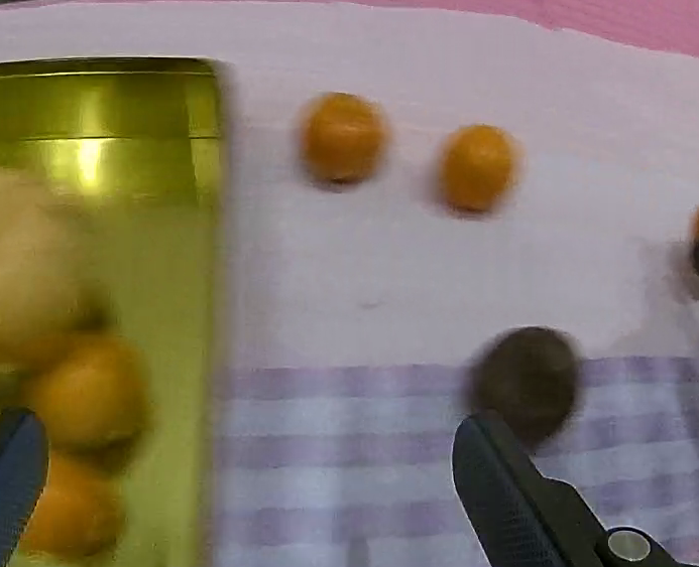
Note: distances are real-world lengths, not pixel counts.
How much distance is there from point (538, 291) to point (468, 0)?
23.6cm

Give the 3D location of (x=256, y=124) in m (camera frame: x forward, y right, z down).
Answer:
(0.297, -0.045, -0.079)

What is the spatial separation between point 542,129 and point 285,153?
5.71 inches

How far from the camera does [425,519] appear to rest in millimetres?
204

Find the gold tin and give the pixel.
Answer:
(189, 374)

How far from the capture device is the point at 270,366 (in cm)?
22.8

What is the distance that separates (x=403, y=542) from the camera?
0.652 feet

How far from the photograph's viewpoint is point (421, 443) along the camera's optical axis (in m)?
0.219

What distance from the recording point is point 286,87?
316mm

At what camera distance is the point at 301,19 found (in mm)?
355

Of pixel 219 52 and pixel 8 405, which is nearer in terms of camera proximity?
pixel 8 405

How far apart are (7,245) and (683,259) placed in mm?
303

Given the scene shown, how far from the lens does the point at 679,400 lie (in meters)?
0.245

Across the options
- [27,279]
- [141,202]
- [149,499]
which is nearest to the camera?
[27,279]

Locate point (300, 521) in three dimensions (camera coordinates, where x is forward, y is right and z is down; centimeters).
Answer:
(19.8, -1.5, 8.0)

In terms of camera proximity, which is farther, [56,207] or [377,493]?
[377,493]

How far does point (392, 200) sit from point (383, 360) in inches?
3.18

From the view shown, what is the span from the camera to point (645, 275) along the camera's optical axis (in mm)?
281
